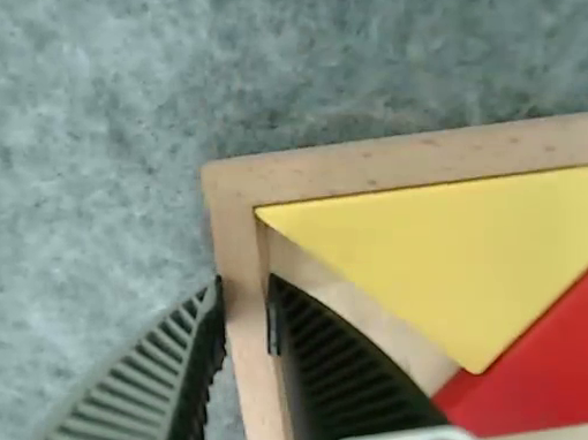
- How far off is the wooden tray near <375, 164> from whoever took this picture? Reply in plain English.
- 4.4 in, roughly.
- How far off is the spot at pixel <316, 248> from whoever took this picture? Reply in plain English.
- 4.6 in, roughly.
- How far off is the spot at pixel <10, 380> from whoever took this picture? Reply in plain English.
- 5.2 in, roughly.
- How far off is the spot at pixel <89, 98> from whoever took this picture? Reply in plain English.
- 4.5 in, roughly.
